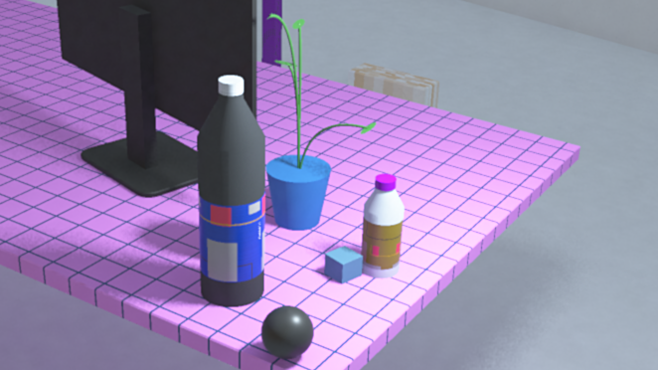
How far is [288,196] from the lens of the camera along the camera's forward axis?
1.510 metres

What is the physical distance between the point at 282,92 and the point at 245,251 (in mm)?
817

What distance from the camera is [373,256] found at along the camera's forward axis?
4.639 ft

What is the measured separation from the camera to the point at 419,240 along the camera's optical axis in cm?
153.3

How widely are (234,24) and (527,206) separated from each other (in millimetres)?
608

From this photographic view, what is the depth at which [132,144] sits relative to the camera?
170.9 centimetres

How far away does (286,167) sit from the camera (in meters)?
1.538

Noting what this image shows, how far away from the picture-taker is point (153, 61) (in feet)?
5.362

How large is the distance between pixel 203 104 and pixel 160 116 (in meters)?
0.396

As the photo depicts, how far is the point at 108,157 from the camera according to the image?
1738 mm

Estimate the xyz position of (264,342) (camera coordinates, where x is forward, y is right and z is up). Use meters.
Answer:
(1.226, -0.079, -0.194)

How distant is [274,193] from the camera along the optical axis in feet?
5.000

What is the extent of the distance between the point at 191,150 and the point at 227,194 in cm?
52.2

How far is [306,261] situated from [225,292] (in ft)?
0.553

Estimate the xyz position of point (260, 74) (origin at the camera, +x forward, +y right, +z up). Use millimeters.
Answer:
(2173, -149, 242)

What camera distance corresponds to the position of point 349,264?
1.404 meters

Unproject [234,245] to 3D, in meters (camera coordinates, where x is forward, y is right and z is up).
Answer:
(1.306, -0.124, -0.079)

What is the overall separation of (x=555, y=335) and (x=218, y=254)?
1430 mm
